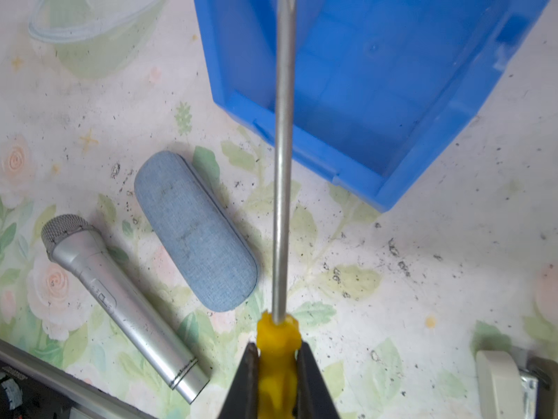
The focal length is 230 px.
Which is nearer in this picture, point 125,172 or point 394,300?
point 394,300

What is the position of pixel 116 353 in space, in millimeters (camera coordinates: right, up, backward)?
(-190, -158, -270)

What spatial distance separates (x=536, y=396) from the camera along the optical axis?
5.91 inches

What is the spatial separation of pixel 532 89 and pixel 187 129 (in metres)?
0.296

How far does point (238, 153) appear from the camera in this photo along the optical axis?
9.38 inches

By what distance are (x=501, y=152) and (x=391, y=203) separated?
0.371 feet

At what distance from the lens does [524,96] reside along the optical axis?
0.176 metres

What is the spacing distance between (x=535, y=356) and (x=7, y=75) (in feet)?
2.193

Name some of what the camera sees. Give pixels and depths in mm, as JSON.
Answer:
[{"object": "bright blue rectangular plastic bin", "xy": [316, 157], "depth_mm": 160}]

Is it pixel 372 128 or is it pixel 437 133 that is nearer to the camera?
pixel 437 133

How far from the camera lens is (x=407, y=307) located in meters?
0.190

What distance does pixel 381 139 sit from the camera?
199 mm

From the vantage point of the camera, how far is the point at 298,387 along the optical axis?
67 mm

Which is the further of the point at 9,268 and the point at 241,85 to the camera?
the point at 9,268

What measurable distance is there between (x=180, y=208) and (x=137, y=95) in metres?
0.156

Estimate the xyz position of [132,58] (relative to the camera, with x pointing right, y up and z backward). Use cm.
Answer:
(-17.3, 16.6, -28.2)

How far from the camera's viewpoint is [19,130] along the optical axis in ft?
1.097

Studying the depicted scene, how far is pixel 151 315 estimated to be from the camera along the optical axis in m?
0.235
